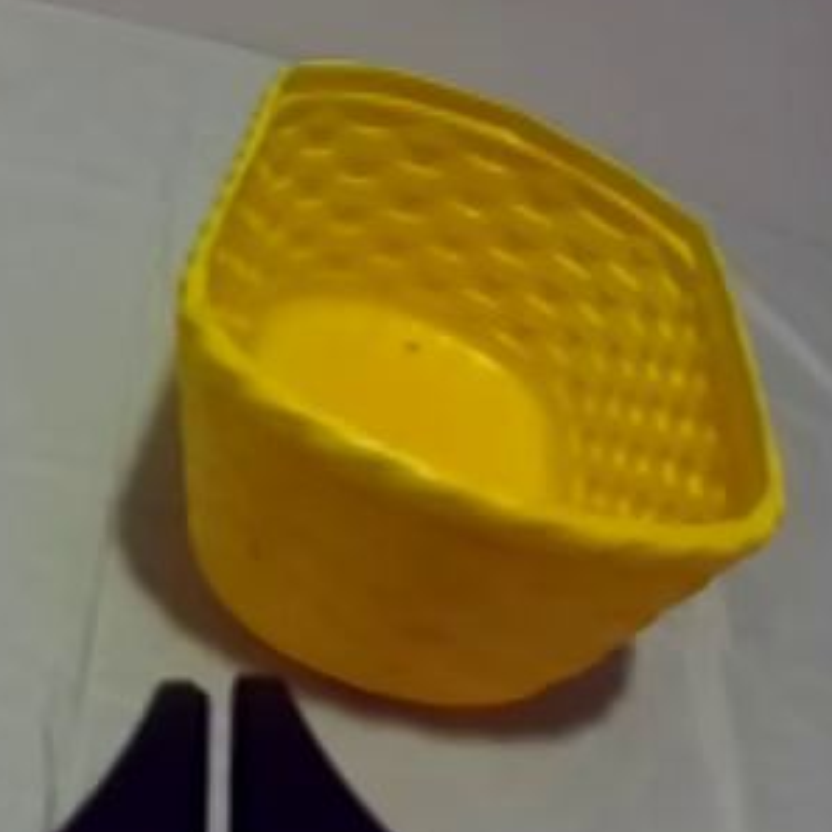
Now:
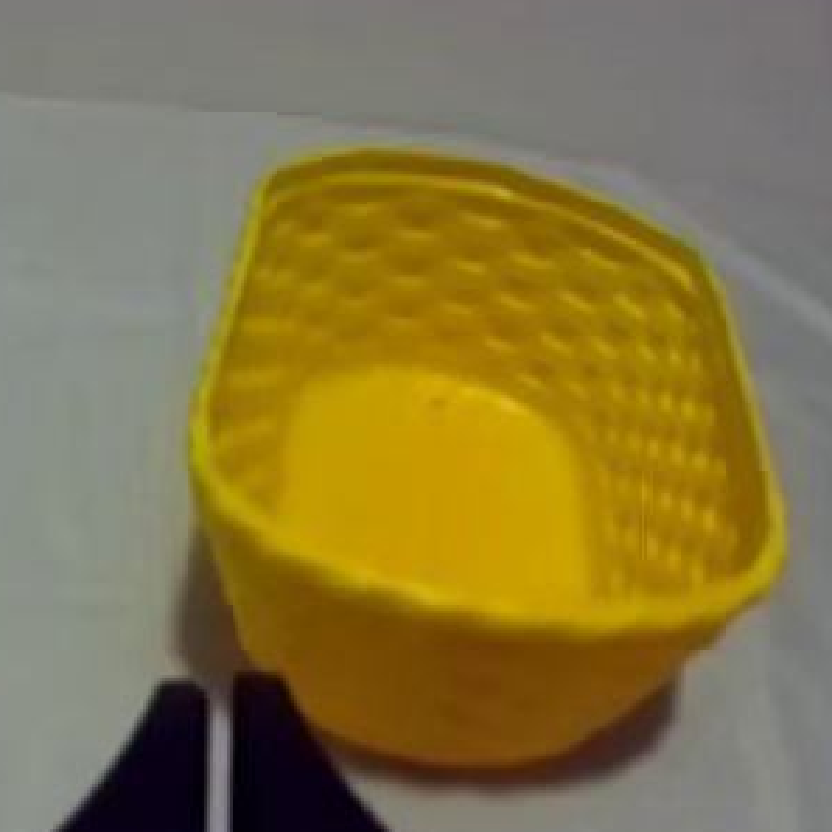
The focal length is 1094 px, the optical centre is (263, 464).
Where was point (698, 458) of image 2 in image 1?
[685, 424]
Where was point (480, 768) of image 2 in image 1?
[425, 709]
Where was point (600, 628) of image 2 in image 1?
[599, 539]
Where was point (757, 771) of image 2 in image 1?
[707, 759]
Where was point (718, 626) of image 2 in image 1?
[708, 573]
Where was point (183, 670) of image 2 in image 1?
[120, 559]
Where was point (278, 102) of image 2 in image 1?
[280, 49]
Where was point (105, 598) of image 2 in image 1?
[45, 473]
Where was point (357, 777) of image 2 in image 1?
[294, 696]
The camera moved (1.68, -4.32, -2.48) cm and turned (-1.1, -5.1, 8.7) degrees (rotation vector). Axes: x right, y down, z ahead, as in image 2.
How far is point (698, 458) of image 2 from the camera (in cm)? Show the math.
Match in image 1: (685, 424)
Lens distortion: too large to triangulate
Estimated depth ~ 36.6 cm
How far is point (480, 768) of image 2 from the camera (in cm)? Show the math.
Match in image 1: (425, 709)
Lens distortion: too large to triangulate
Estimated depth ~ 35.1 cm
